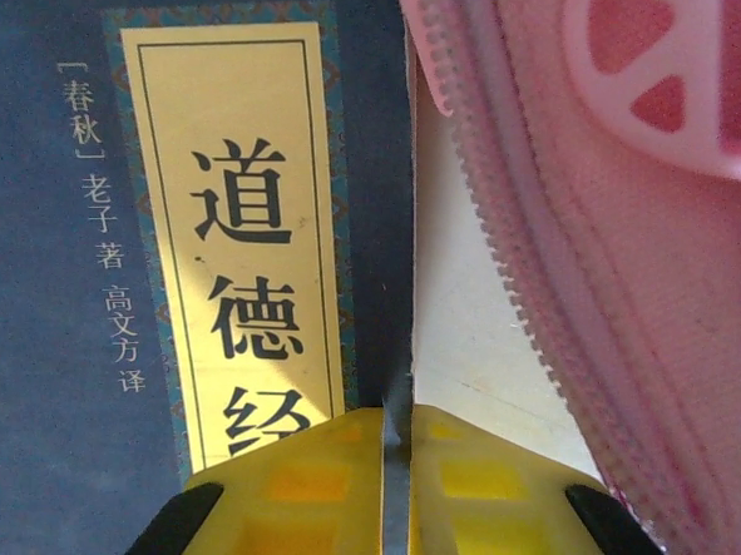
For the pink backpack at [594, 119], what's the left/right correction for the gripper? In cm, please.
1.9 cm right
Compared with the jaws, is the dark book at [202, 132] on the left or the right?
Left
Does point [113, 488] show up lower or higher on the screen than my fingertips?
Lower
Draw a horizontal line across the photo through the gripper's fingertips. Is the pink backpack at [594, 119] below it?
No
